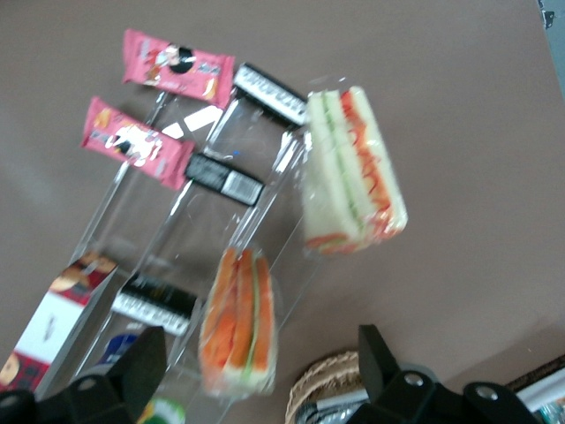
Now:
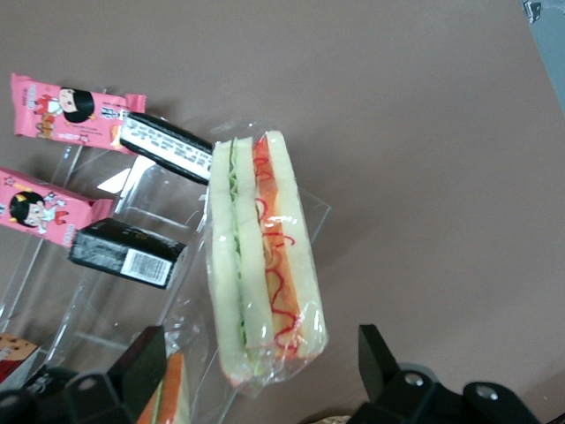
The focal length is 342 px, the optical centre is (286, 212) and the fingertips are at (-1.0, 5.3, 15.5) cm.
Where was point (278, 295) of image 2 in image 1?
[373, 191]
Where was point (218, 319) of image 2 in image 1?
[334, 200]
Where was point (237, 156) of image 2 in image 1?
[329, 102]
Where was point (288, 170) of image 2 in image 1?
[371, 113]
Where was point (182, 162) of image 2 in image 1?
[279, 106]
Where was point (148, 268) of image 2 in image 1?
[243, 189]
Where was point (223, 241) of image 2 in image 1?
[329, 155]
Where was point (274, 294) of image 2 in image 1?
[371, 189]
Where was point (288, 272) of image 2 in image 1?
[379, 177]
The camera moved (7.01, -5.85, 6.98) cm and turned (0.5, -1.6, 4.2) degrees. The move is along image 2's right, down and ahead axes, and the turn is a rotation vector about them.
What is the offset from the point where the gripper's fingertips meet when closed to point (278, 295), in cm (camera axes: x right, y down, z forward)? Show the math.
Same point in image 1: (373, 191)
Lens distortion: small
With the camera's turn undone = (373, 191) rotated by (-0.5, 1.6, -4.2) degrees = (382, 187)
Disparity in y = 187 - 295 = -108 px
Pixels from centre = 187 - 212 = -25 px
Depth = (focal length * move down - pixels from centre * move ahead) / disparity = (342 * (-5.85) - (-25) * 6.98) / (-108) = (-2000.7 - (-174.5)) / (-108) = -1826.2 / (-108) = 16.9 cm
Right of the camera = (x - centre x) * depth / focal length = (278 - 286) * 16.9 / 342 = -0.4 cm
Down from the camera = (y - centre y) * depth / focal length = (295 - 212) * 16.9 / 342 = 4.1 cm
Offset = (right, down, depth) - fingertips = (-0.4, 4.1, 16.9) - (-1.0, 5.3, 15.5) = (0.6, -1.2, 1.4) cm
If I closed now, would that point be between the fingertips? no
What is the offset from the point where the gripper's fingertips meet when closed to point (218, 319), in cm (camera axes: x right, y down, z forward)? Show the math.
Same point in image 1: (334, 200)
Lens distortion: small
With the camera's turn undone = (334, 200) rotated by (-0.5, 1.6, -4.2) degrees = (343, 199)
Disparity in x = 343 - 218 = 125 px
Pixels from centre = 343 - 286 = 57 px
Depth = (focal length * move right - pixels from centre * move ahead) / disparity = (342 * 7.01 - 57 * 6.98) / 125 = (2397.42 - 397.86) / 125 = 1999.56 / 125 = 16.0 cm
Right of the camera = (x - centre x) * depth / focal length = (218 - 286) * 16.0 / 342 = -3.2 cm
Down from the camera = (y - centre y) * depth / focal length = (319 - 212) * 16.0 / 342 = 5.0 cm
Offset = (right, down, depth) - fingertips = (-3.2, 5.0, 16.0) - (-1.0, 5.3, 15.5) = (-2.2, -0.3, 0.5) cm
If I closed now, would that point be between the fingertips? maybe
